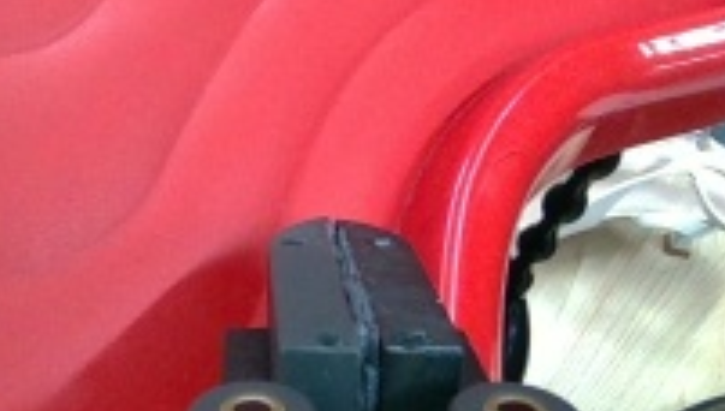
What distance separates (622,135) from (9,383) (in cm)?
11.2

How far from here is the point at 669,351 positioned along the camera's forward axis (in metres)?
0.491

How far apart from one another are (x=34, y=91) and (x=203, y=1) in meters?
0.032

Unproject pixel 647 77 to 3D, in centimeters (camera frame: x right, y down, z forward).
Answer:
(4.7, -2.1, 14.2)

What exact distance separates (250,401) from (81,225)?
2.17 inches

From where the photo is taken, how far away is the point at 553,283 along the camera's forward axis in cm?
50.8

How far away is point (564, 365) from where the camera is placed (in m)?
0.472

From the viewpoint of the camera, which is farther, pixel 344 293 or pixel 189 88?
pixel 189 88

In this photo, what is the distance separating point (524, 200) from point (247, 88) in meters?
0.048

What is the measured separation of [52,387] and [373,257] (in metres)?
0.052

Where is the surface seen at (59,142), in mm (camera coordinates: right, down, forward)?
(-45, -10, 113)

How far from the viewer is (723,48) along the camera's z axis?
149mm

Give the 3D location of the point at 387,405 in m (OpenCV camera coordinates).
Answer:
(0.002, 0.021, 0.080)

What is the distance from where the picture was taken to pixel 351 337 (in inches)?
3.17

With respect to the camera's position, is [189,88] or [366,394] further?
[189,88]

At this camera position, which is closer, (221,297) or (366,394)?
(366,394)

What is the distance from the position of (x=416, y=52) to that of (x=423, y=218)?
0.038 m

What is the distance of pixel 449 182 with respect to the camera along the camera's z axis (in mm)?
119

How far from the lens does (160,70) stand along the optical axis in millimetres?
123

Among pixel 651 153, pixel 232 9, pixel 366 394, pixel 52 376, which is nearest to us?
pixel 366 394

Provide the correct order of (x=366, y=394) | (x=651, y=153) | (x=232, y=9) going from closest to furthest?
(x=366, y=394) → (x=232, y=9) → (x=651, y=153)

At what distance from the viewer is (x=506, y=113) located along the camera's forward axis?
0.129 m

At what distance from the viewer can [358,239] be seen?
0.102 meters
